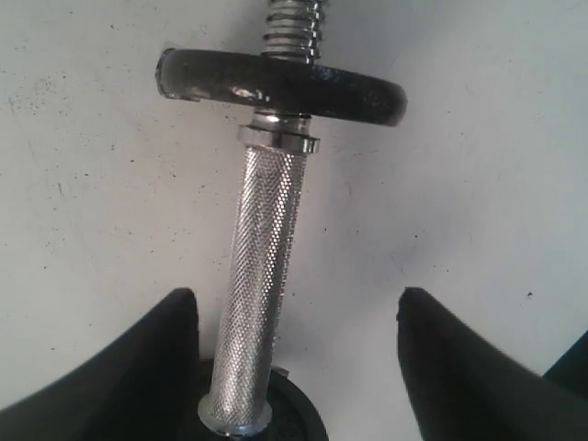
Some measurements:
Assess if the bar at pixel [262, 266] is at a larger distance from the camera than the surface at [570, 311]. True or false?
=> false
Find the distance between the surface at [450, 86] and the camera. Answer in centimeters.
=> 26.2 cm
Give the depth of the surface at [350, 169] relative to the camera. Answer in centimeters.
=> 25.0 cm
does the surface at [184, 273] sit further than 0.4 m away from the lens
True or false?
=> false
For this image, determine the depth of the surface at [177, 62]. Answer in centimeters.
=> 14.2 cm
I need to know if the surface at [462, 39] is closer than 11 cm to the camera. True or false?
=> false
